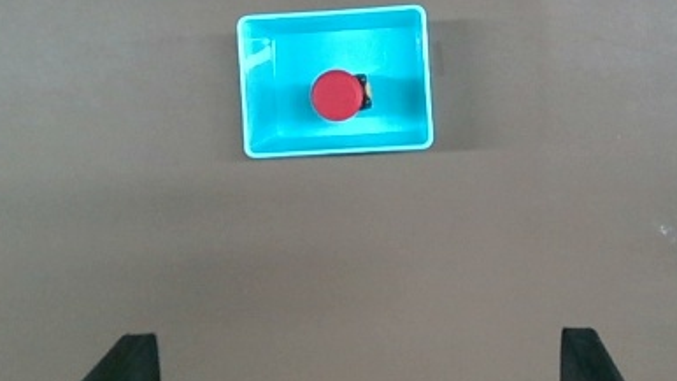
the depth at the red button? Roughly is fine. Reply in plain English.
Its depth is about 0.51 m.
how wide the red button is? Roughly is fine. Reply in plain English.
0.04 m or so.
